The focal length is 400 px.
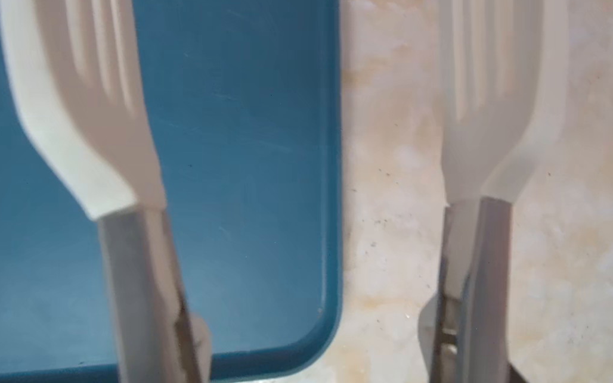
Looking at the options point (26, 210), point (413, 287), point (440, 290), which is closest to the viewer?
point (440, 290)

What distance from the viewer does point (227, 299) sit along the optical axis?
0.768 feet

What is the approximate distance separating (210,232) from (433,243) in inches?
5.16

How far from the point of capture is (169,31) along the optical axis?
0.702 ft

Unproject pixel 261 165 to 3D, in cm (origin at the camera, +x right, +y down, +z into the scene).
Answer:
(-2.5, -1.5, 22.7)

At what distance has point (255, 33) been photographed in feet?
0.717

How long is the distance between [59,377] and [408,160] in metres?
0.218

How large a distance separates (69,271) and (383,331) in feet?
0.579

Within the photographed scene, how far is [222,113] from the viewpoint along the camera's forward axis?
0.222 metres

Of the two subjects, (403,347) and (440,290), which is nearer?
(440,290)

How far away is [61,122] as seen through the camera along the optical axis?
0.059 m

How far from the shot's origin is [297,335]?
24.0 centimetres

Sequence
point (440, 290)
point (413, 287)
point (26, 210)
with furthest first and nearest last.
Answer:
point (413, 287) > point (26, 210) > point (440, 290)

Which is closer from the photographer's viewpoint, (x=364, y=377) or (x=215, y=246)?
(x=215, y=246)

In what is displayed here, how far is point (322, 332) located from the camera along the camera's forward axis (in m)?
0.239

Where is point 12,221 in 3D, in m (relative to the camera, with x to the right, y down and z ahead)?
(-0.152, 0.013, 0.218)

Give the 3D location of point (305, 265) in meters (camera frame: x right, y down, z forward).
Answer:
(0.000, 0.038, 0.236)

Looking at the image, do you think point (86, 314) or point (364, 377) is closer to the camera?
point (86, 314)

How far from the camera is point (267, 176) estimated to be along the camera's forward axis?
8.97 inches

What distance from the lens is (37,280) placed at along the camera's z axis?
22.3cm

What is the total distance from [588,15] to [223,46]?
0.776ft

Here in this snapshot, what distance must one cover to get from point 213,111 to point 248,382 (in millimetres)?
144

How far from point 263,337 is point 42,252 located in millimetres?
124
